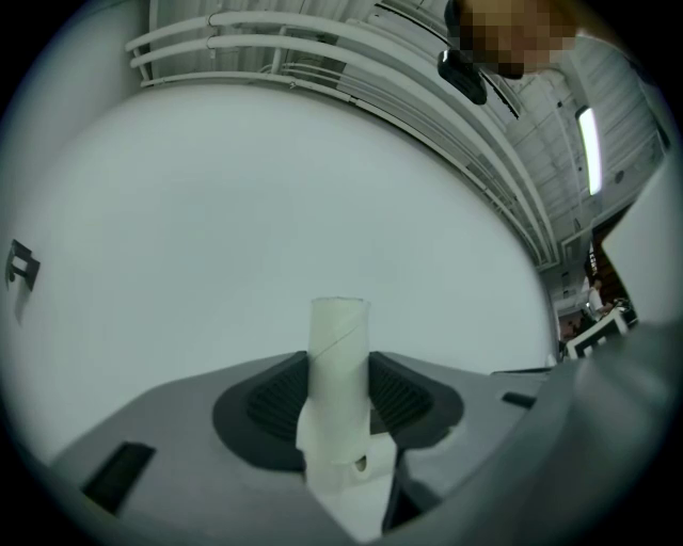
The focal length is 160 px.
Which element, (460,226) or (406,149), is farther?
(406,149)

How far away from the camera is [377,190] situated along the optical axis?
1.695 feet

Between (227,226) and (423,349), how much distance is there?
0.520 m

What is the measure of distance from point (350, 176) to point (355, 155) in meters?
0.179

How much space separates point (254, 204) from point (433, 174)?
1.060 m

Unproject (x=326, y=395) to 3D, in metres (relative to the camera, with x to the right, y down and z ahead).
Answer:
(-0.011, 0.085, 0.095)

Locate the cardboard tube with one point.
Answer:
(339, 341)

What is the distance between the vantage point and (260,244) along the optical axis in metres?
0.301

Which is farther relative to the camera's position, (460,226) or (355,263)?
(460,226)

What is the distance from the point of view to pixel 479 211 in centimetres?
100.2

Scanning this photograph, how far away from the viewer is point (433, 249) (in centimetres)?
51.1

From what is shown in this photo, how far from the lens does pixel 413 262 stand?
17.36 inches

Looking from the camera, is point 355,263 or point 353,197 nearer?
point 355,263

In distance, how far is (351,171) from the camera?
510mm

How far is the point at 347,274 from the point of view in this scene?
34.7cm

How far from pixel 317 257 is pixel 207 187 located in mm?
331

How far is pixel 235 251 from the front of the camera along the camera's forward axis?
0.276 meters

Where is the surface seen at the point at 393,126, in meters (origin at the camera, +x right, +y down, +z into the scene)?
(0.396, -1.141, 0.971)
